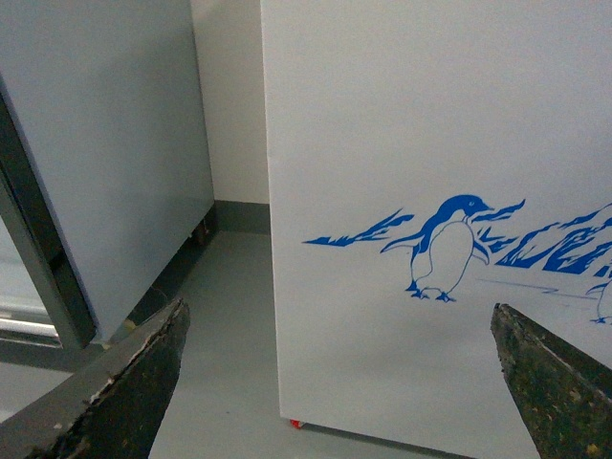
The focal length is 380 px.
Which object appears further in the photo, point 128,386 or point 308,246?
point 308,246

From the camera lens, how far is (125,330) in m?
0.75

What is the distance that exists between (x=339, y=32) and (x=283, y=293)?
11.46 inches

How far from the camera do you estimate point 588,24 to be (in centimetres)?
27.2

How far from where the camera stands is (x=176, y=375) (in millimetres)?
92

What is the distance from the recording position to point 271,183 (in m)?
0.40

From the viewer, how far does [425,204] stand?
0.37 meters

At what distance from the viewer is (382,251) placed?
406 mm

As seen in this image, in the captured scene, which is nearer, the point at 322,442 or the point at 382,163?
the point at 382,163

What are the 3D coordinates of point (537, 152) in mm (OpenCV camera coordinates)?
(199, -71, 324)

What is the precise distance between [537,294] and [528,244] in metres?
0.07

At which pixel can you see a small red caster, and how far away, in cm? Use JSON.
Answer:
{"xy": [295, 424], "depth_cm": 62.9}

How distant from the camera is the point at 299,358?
1.717 feet

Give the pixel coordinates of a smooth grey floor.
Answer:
[229, 324]

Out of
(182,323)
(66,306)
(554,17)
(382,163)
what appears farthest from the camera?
(66,306)

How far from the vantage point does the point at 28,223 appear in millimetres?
505

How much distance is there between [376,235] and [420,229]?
44 millimetres

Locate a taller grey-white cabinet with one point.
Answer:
(104, 143)

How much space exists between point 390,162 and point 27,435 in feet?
1.10

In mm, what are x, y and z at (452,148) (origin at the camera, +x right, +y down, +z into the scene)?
(130, -76, 336)
